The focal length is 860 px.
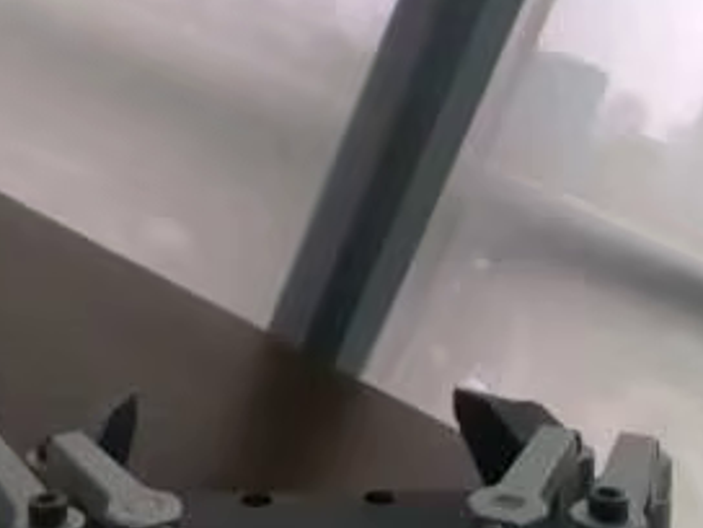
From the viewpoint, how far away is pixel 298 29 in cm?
67.4

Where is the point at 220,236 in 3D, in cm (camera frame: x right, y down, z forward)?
(-10.9, -2.3, 70.6)

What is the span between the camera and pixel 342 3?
0.662 m

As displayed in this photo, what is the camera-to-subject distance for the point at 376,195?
2.196 ft

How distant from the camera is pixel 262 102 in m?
0.693

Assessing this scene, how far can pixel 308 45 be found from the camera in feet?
2.216

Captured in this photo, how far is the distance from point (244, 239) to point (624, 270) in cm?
29.3

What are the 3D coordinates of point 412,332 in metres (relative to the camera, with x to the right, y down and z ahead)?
(0.046, 0.053, 0.682)

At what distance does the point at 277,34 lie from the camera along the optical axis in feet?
2.225

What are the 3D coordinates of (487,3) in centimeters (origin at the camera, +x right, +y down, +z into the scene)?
(9.8, -18.9, 62.6)

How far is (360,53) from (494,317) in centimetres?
22.9

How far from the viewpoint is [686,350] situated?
65.5cm

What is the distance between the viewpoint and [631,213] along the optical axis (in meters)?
0.661

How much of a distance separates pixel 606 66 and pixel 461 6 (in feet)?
0.382

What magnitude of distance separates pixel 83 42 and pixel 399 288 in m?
0.344

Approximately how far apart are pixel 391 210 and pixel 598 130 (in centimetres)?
16.4

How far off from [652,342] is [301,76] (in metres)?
0.334

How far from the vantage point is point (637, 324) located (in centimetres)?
66.2
